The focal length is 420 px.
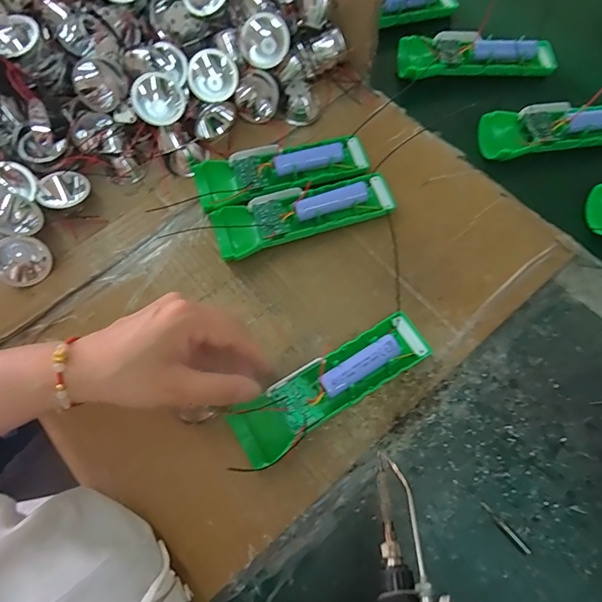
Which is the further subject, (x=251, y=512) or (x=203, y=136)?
(x=203, y=136)

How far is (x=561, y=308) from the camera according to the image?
0.341 metres

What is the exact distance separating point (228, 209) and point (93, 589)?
0.281 metres

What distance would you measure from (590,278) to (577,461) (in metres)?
0.147

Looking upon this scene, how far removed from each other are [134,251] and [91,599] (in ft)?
0.861

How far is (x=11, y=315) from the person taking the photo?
0.348 m

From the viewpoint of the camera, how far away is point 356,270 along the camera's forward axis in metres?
0.369

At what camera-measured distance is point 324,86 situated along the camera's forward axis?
42.8 centimetres

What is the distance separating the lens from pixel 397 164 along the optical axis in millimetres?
394

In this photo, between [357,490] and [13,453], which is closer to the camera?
[357,490]

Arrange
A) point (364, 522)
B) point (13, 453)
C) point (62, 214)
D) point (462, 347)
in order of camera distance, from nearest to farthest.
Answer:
point (364, 522), point (462, 347), point (62, 214), point (13, 453)

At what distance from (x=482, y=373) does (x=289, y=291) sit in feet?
0.565

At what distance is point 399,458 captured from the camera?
1.039 feet

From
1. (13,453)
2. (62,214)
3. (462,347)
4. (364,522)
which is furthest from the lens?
(13,453)

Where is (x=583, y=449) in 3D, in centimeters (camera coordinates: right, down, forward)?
(20.7, 10.8, 30.3)

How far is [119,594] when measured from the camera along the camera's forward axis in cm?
22.4

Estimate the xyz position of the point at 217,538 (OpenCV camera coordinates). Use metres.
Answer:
(-0.061, 0.173, 0.302)

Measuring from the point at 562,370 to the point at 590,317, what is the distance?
51mm

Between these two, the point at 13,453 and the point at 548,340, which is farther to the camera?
the point at 13,453

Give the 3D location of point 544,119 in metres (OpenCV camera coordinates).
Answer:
(0.224, -0.167, 0.381)

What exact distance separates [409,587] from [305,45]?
0.438 metres

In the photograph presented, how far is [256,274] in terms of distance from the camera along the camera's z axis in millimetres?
370

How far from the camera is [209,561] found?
296 millimetres
